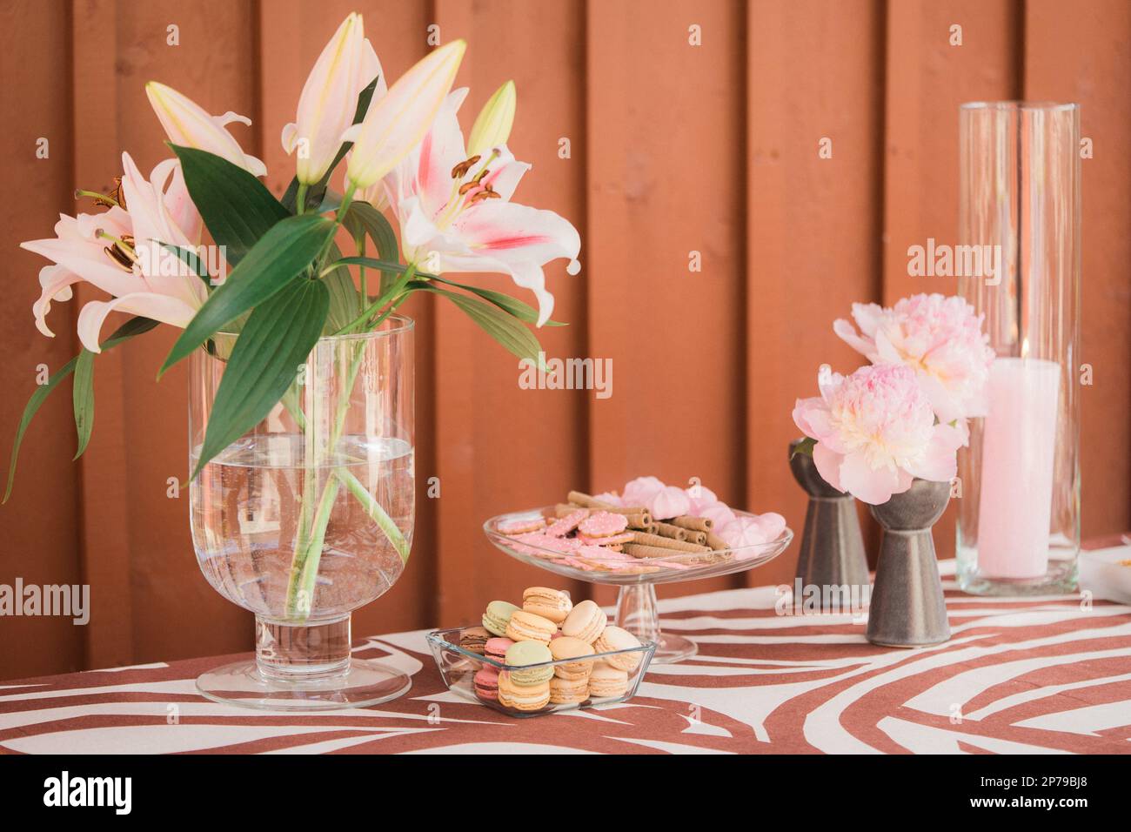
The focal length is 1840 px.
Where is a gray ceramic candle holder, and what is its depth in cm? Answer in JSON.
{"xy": [830, 539], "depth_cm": 175.6}
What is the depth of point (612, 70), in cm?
210.7
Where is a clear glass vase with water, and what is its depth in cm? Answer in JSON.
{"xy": [308, 516], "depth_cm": 143.1}
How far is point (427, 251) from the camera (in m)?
1.410
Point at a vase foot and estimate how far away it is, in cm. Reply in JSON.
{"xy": [304, 691], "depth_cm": 149.0}
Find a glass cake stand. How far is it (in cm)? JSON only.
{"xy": [637, 576], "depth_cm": 155.1}
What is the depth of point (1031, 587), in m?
1.775
